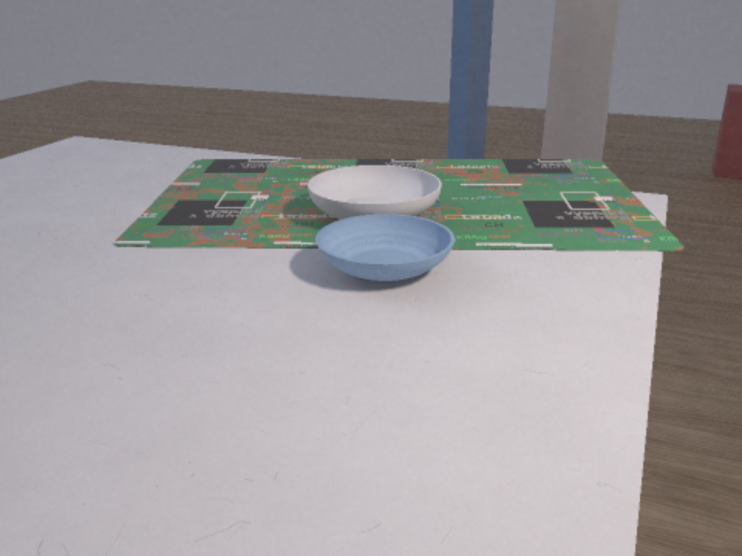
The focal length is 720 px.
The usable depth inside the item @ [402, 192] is 2.5 cm.
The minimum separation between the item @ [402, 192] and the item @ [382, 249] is 0.9 cm.
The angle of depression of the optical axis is 24 deg.
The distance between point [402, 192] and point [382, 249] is 13.2 cm.
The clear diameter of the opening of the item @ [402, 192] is 11.7 cm.
